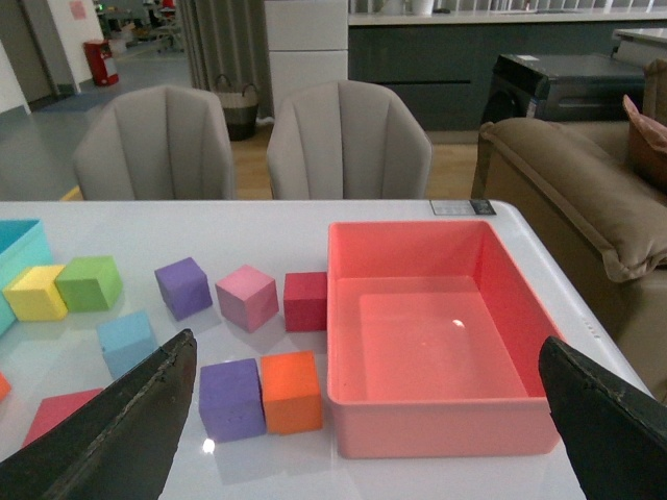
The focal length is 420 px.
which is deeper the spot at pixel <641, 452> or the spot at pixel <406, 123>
The spot at pixel <406, 123>.

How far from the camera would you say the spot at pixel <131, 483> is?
7.4 cm.

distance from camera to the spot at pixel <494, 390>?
49.3 cm.

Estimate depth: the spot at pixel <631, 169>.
128.6 cm.

